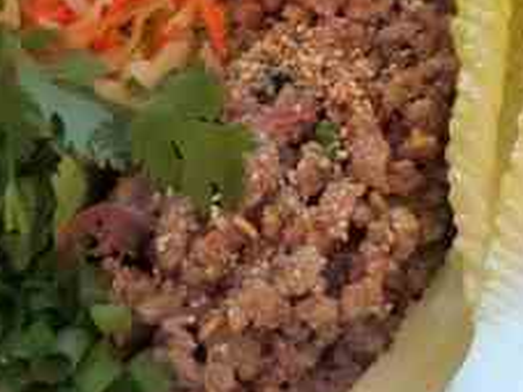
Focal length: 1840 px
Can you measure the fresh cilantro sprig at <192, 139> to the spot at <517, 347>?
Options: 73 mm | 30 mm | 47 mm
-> 73 mm
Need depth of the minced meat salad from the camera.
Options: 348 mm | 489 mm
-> 348 mm
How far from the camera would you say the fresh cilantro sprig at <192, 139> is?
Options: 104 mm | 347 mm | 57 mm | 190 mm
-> 347 mm
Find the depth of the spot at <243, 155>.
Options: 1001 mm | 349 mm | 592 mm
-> 349 mm
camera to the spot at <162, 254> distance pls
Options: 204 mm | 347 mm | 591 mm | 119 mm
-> 347 mm
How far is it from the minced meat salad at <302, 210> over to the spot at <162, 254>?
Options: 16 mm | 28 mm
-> 28 mm
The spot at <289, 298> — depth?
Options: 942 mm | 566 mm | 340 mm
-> 340 mm
